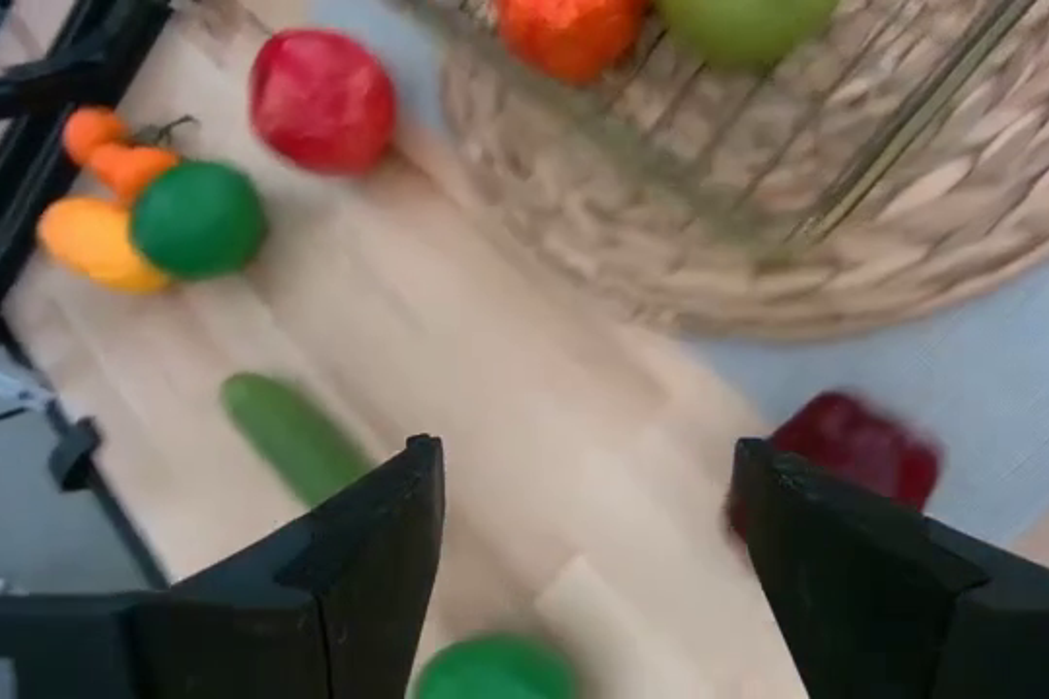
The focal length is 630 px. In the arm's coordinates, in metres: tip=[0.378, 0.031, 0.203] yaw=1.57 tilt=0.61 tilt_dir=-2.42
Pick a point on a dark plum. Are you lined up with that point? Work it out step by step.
Dark plum: at (855, 451)
Where the gripper would land if lowered vertically: (746, 429)
Gap right in the image ≈ 0.045 m
Gap up in the image ≈ -0.007 m
Image right, in the arm's axes = (cos(yaw), sin(yaw)) = (cos(1.57), sin(1.57)) = (0.001, 1.000)
Image up, in the arm's axes = (-sin(yaw), cos(yaw)) = (-1.000, 0.001)
Move = gap right × image right + gap up × image up = 0.045 × (0.001, 1.000) + (-0.007) × (-1.000, 0.001) = (0.007, 0.045) m
Target = tip + move = (0.378, 0.031) + (0.007, 0.045) = (0.385, 0.076) m
Distance to move = √(0.007² + 0.045²) = 0.046 m
Lined up (within 0.02 m)? 0.046 ≥ 0.02, so no
